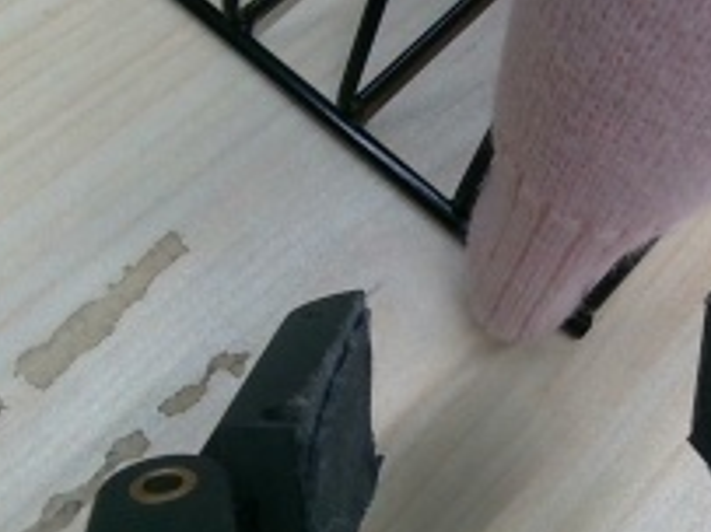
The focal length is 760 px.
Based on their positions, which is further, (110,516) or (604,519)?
(604,519)

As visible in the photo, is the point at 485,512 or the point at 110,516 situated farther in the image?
the point at 485,512

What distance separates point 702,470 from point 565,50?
94 mm

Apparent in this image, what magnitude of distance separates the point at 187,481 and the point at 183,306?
0.286 feet

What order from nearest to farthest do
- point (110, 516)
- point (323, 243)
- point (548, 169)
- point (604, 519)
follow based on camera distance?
1. point (110, 516)
2. point (548, 169)
3. point (604, 519)
4. point (323, 243)

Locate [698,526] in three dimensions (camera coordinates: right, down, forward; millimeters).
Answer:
(65, 50, 134)

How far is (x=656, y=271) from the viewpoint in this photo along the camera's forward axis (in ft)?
0.494

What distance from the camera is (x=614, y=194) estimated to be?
92 millimetres

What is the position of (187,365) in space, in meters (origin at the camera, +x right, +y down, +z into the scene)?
(-0.031, 0.019, 0.150)

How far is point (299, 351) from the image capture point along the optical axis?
0.088 meters

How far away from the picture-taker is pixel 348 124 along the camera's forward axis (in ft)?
0.526

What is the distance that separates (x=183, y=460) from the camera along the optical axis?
73mm

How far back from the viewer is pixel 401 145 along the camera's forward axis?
16.2 centimetres

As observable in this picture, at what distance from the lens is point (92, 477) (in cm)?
14.5

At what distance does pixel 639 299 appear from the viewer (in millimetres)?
149

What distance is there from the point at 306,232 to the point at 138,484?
0.092 m

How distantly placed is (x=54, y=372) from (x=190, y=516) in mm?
97

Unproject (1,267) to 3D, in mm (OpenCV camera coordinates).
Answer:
(-68, 1, 159)

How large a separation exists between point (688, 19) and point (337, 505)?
6.2 cm

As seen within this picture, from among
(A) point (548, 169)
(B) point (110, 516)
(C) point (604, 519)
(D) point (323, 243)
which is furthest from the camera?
(D) point (323, 243)

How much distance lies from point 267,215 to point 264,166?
0.036 feet

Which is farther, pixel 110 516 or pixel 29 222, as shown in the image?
pixel 29 222

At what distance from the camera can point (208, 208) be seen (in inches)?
6.32
